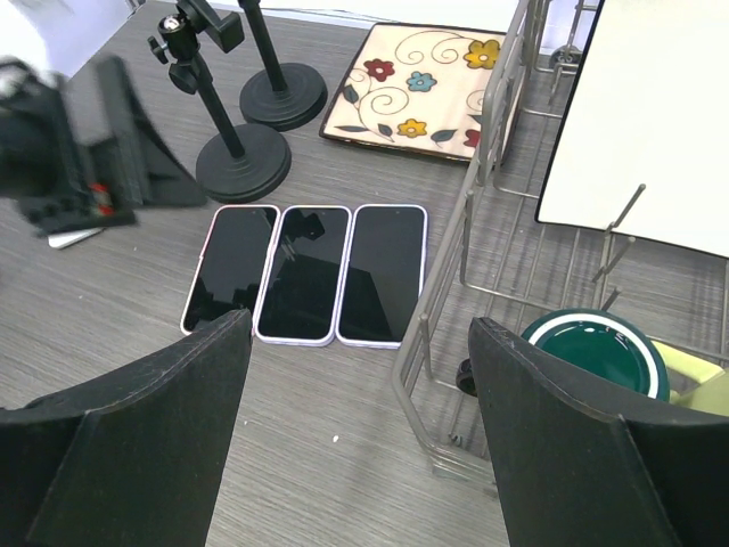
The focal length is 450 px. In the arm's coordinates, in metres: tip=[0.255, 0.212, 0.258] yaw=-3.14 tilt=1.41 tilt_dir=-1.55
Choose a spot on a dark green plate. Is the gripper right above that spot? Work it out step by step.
Dark green plate: at (590, 339)
Where the gripper would land: (407, 448)
Error right in the image: about 0.115 m
Error up in the image: about 0.037 m
Image right, in the arm's axes = (cos(yaw), sin(yaw)) = (cos(-3.14), sin(-3.14)) = (-1.000, -0.002)
Image up, in the arm's axes = (-sin(yaw), cos(yaw)) = (0.002, -1.000)
Move = error right * image right + error up * image up = 0.115 * (-1.000, -0.002) + 0.037 * (0.002, -1.000) = (-0.115, -0.037) m
Goal = tip + move = (0.255, 0.212) + (-0.115, -0.037) = (0.140, 0.175) m
Distance to move = sqrt((-0.115)^2 + (-0.037)^2) = 0.121 m
Lined up (within 0.02 m)? 0.121 >= 0.02, so no
